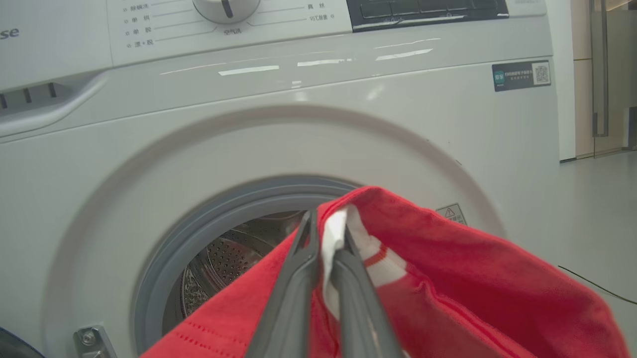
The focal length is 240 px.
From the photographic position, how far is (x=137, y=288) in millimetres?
188
